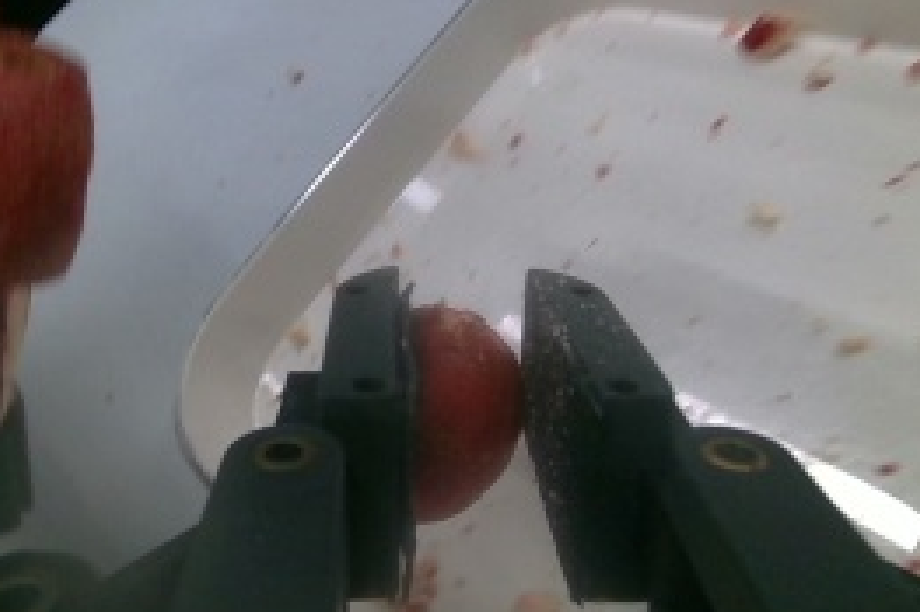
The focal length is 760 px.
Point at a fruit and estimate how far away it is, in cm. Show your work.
Position in the image: (463, 358)
Edge pixels: (464, 312), (468, 504)
Size in the image = √((468 - 464)² + (504 - 312)²) = 192 px
True size ≈ 2.5 cm
Depth = focal length · true size / size in the image = 760 · 2.5 / 192 = 9.9 cm
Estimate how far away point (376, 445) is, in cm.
7.5
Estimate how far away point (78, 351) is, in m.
0.23
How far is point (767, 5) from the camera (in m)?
0.15
